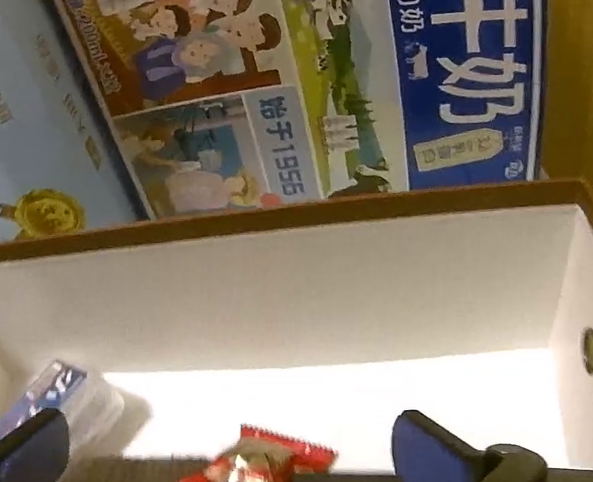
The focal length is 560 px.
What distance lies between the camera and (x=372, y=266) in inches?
9.89

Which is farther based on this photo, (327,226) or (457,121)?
(457,121)

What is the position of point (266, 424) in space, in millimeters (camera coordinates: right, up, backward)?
(-15, -96, -291)

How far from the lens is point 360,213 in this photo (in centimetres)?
23.1

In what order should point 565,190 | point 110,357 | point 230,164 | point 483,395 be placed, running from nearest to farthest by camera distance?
point 565,190 < point 483,395 < point 110,357 < point 230,164

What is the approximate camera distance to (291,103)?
0.339 meters

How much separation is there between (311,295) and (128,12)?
0.186m

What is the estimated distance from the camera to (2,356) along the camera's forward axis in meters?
0.325

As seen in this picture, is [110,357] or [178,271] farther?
[110,357]

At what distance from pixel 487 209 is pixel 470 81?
0.131 metres

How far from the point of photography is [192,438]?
0.956 feet

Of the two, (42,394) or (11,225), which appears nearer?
(42,394)

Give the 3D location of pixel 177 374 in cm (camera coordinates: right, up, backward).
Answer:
(-6.9, -7.7, -32.1)

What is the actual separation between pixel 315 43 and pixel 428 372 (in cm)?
19.0

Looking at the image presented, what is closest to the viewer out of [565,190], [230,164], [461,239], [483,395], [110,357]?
[565,190]

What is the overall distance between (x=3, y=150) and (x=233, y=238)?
16.6cm

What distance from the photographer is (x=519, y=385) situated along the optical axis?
0.914ft

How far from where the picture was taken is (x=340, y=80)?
12.86 inches

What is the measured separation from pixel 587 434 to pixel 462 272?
0.093 metres

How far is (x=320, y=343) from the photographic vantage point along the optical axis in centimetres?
29.4

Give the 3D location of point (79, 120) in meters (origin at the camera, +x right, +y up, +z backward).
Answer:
(-0.128, 0.074, -0.321)

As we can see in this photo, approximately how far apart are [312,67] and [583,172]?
32.7 centimetres

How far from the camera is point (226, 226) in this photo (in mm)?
241
